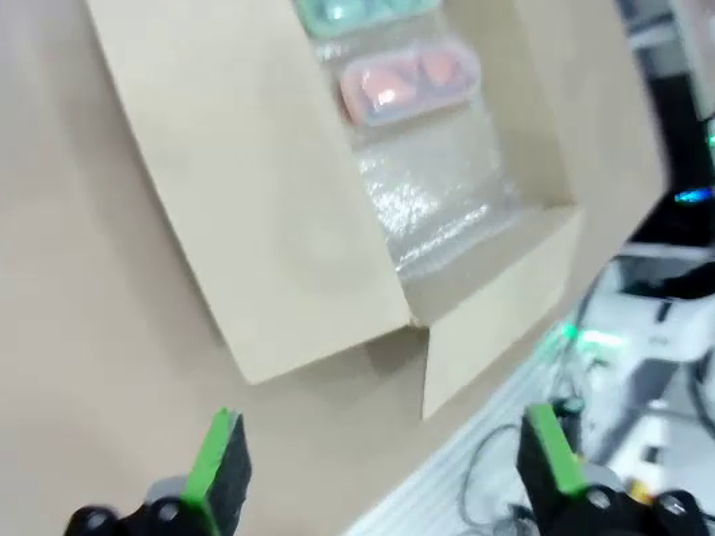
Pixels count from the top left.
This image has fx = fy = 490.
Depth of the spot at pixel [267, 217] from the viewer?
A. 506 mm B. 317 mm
B
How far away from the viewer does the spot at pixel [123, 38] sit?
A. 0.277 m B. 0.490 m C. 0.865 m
A
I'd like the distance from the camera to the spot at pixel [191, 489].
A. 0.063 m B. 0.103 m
B
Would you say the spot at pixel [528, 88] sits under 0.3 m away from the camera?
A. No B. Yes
A
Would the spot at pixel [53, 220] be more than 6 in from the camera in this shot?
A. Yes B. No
A
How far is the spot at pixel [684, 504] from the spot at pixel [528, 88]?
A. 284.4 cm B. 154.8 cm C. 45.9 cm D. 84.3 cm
C
